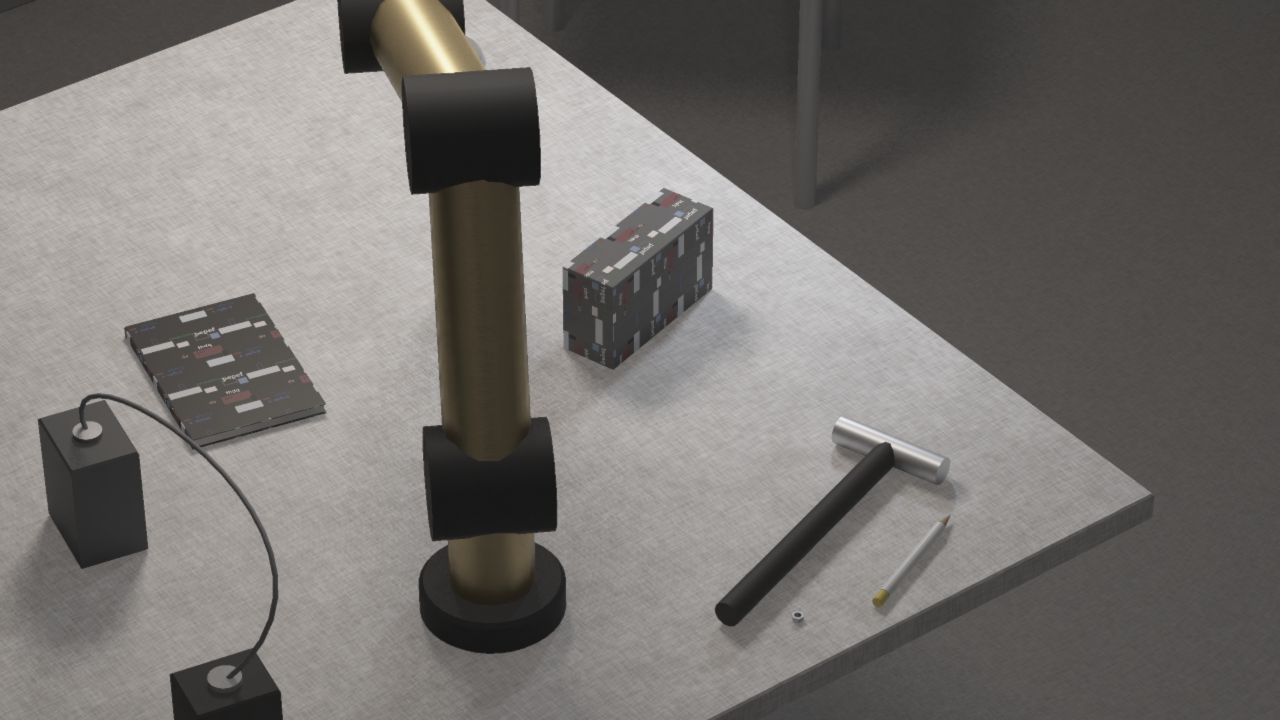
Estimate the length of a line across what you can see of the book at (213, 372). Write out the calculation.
Physical size ~ 13.3 cm
Edge pixels: (156, 388), (291, 352)
Size in pixels = sqrt((291 - 156)**2 + (388 - 352)**2) = 140 px
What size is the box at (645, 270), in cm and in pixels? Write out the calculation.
Physical size ~ 18.8 cm
Edge pixels: (563, 339), (713, 215)
Size in pixels = sqrt((713 - 563)**2 + (339 - 215)**2) = 195 px
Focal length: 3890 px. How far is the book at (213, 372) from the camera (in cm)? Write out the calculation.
Depth = focal length * physical size / size in pixels = 3890 * 13.3 / 140 = 369.6 cm
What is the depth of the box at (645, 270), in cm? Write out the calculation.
Depth = focal length * physical size / size in pixels = 3890 * 18.8 / 195 = 375.0 cm
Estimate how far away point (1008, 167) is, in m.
5.06
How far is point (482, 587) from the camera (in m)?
3.32
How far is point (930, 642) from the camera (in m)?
4.31
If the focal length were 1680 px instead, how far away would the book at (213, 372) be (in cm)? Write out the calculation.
Depth = focal length * physical size / size in pixels = 1680 * 13.3 / 140 = 159.6 cm
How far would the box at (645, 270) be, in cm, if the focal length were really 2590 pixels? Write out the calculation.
Depth = focal length * physical size / size in pixels = 2590 * 18.8 / 195 = 249.7 cm
